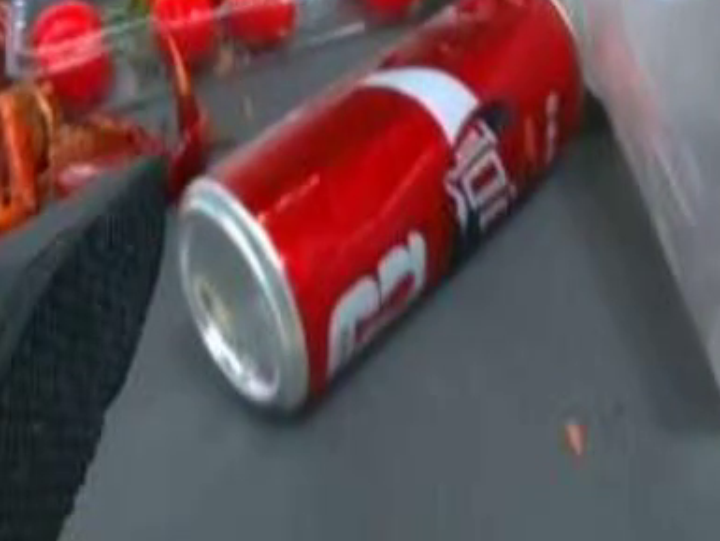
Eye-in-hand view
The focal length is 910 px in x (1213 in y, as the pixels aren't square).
**What's the depth to pixel (315,317)?**
I'd estimate 8.5 inches.

**Depth-wise, pixel (260,309) or pixel (472,244): which comes first?**
Pixel (260,309) is the nearer one.

**Which has more distance from the camera: pixel (603,120) or pixel (346,289)?**
Pixel (603,120) is further.

**What's the depth of pixel (427,169) in this frame?**
It's roughly 9.3 inches from the lens.

**Depth reading at pixel (517,79)?**
10.1 inches or so.

